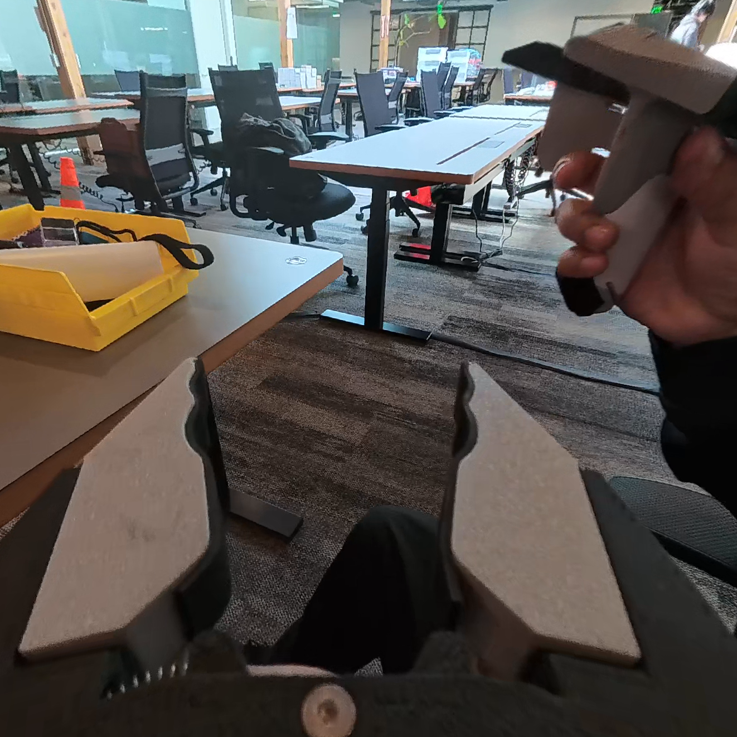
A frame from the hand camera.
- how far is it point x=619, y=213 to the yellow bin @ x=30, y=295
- That's roughly 0.552 m.
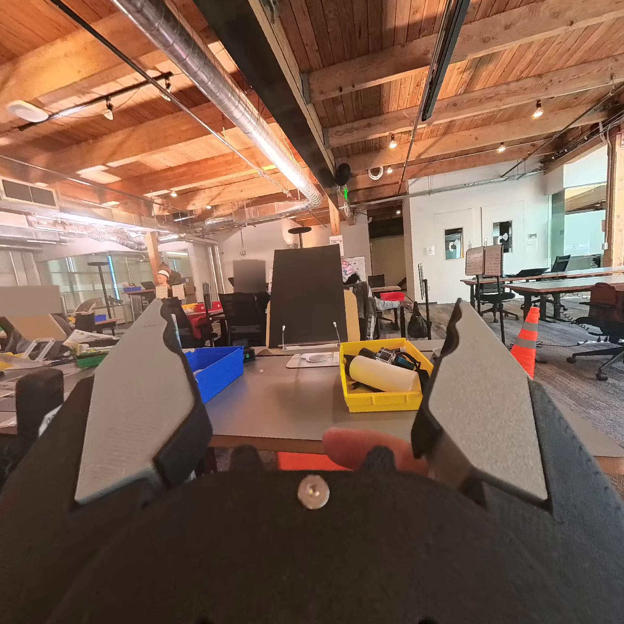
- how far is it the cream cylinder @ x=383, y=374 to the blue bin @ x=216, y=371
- That's roughly 0.498 m.
